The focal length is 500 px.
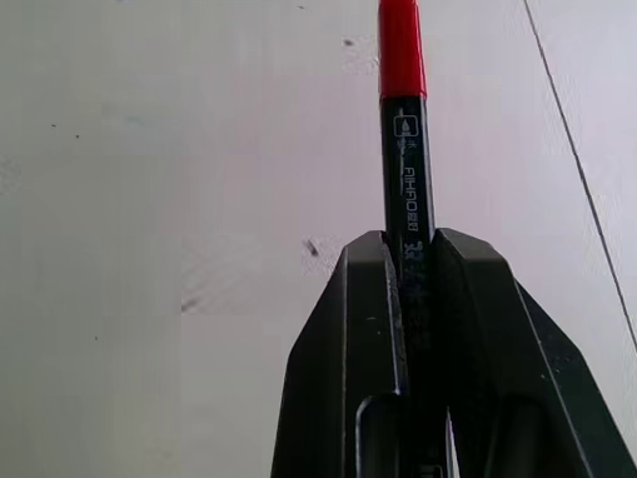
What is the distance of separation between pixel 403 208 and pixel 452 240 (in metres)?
0.011

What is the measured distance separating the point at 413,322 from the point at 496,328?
0.066 ft

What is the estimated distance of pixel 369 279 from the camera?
7.3cm

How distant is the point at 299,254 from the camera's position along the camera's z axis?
0.557 ft

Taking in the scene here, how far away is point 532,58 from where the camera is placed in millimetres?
270

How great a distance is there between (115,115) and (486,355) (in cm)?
13.8

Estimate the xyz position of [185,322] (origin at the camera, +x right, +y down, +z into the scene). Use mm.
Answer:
(-39, 24, 147)

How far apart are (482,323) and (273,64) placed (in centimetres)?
14.7

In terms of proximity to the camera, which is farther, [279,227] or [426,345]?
[279,227]

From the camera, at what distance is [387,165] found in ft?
0.310

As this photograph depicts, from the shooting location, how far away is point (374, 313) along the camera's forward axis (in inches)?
2.62

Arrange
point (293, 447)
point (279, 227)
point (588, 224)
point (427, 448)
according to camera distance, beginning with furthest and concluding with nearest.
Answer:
point (588, 224) → point (279, 227) → point (427, 448) → point (293, 447)

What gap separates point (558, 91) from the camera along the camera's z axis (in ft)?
0.892

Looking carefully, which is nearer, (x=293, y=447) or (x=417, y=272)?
(x=293, y=447)

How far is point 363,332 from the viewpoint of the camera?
0.064 metres

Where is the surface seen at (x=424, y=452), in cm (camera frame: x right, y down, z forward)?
(1.7, 3.3, 7.8)

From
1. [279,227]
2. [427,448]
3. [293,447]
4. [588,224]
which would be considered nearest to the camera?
[293,447]

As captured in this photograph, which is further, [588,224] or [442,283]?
[588,224]

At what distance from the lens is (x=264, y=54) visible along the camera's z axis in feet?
0.602

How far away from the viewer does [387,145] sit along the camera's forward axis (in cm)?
9.5

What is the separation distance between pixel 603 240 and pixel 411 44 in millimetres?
208

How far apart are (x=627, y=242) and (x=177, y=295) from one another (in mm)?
242

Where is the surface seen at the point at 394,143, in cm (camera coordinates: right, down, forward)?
(1.5, -1.9, 9.4)
